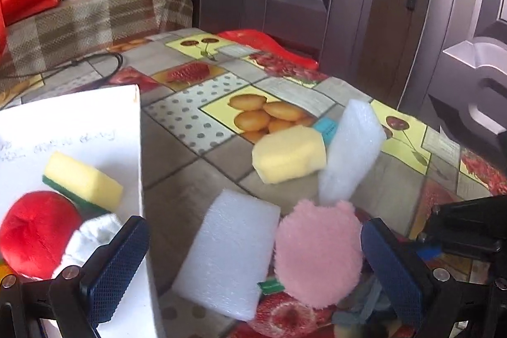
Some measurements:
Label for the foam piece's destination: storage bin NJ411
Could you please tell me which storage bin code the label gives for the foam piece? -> NJ411
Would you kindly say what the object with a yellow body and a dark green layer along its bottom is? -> A kitchen sponge
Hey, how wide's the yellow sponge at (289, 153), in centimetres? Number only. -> 6.3
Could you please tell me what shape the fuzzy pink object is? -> The fuzzy pink object is roughly round, with small bumps at the top.
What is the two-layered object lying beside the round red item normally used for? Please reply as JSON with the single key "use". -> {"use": "washing dishes and scrubbing surfaces"}
